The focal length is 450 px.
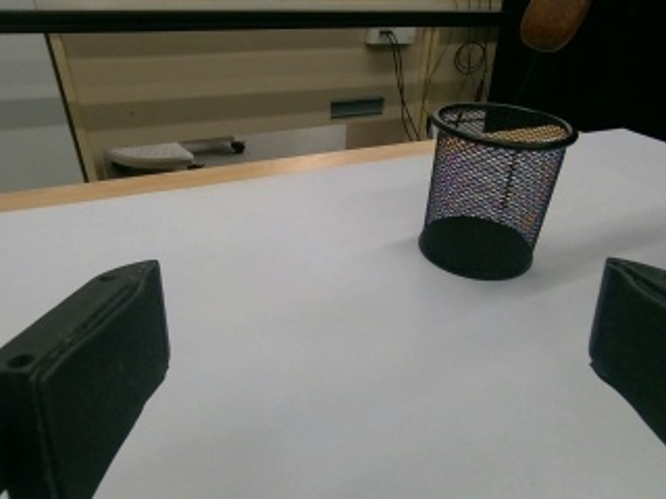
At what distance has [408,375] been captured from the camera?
23.1 cm

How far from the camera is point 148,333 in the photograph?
0.081 m

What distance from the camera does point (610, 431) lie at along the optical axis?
20.6 cm

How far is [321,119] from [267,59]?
0.923 feet

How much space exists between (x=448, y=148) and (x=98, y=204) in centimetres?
28.9

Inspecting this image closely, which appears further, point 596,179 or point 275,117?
point 275,117

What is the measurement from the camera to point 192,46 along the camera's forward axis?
128.6 centimetres

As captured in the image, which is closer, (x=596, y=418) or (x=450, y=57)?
(x=596, y=418)

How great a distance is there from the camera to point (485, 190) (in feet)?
0.913

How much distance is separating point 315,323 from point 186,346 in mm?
72

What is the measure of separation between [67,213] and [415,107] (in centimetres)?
151.0

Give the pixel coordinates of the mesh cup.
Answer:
(496,188)

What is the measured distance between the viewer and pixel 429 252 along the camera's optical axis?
325 mm

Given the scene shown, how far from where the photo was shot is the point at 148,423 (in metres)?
0.201

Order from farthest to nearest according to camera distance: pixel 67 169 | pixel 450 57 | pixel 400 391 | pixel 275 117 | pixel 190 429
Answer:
pixel 450 57
pixel 275 117
pixel 67 169
pixel 400 391
pixel 190 429

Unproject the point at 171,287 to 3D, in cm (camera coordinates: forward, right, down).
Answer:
(28.7, -10.3, 2.5)

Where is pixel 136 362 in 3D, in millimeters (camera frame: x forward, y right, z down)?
(77, -34, 19)

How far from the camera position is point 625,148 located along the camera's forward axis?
0.556m
